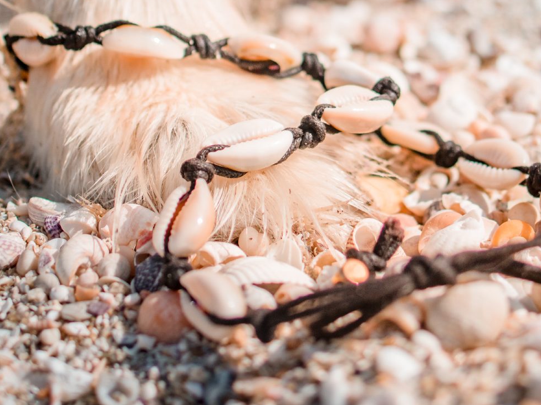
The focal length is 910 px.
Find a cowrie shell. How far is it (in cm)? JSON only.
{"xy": [250, 145], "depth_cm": 19.3}
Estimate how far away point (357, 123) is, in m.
0.208
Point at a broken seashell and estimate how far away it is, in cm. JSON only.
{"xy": [264, 272], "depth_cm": 18.0}
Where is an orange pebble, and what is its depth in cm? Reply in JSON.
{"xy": [162, 317], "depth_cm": 17.5}
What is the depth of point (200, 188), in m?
0.187
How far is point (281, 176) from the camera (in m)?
0.199
